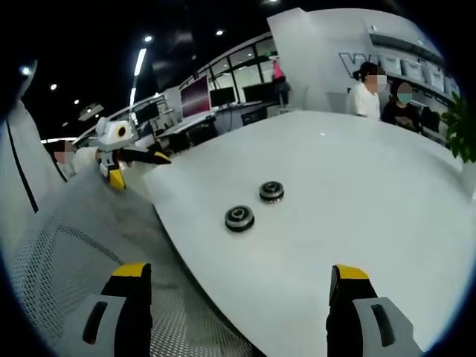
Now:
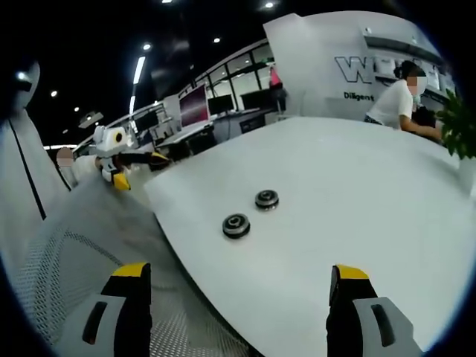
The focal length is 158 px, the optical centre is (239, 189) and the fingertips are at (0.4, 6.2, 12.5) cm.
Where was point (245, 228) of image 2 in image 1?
[249, 221]
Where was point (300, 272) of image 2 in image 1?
[304, 268]
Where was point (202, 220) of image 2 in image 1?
[203, 212]
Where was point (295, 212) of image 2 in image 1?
[298, 205]
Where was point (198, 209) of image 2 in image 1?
[199, 201]
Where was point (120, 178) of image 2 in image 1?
[116, 175]
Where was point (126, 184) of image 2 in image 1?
[122, 182]
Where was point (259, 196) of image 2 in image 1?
[264, 188]
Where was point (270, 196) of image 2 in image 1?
[275, 188]
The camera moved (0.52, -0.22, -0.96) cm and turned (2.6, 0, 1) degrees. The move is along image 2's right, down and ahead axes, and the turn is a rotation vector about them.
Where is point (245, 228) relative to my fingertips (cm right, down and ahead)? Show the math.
In image 1: (249, 221)
Lens distortion: small
Without the rotation = (249, 221) rotated by (-2.6, 0, -1) degrees = (250, 228)
Parallax in x = 250 - 245 = 5 px, too small to triangulate
Depth by eye ≈ 22.7 cm
Right of the camera ≈ 0.8 cm
Down from the camera ≈ 5.8 cm
From the fingertips = (right, down, depth) - fingertips = (0.8, 5.8, 22.7) - (0.4, 6.2, 12.5) = (0.4, -0.4, 10.2) cm
If I closed now, would that point be between the fingertips? no
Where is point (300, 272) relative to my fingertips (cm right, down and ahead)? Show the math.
In image 1: (304, 268)
Lens distortion: too large to triangulate
Depth by eye ≈ 16.1 cm
Right of the camera ≈ 7.4 cm
Down from the camera ≈ 10.1 cm
From the fingertips = (right, down, depth) - fingertips = (7.4, 10.1, 16.1) - (0.4, 6.2, 12.5) = (7.0, 3.9, 3.6) cm
If I closed now, would that point be between the fingertips? no
